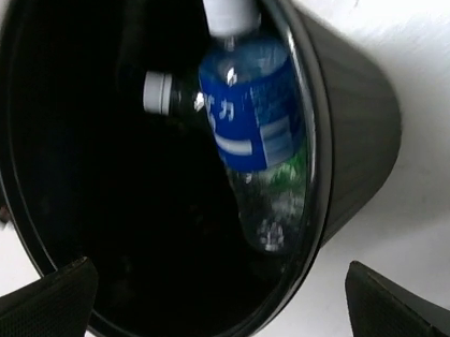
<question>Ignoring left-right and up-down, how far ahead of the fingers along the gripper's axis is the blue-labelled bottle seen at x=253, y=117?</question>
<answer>13.4cm</answer>
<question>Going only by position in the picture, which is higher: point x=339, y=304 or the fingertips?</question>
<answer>the fingertips</answer>
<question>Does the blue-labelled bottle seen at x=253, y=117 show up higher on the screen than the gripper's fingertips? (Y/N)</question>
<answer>Y</answer>
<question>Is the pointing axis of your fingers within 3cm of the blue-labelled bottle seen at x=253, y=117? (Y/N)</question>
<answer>N</answer>
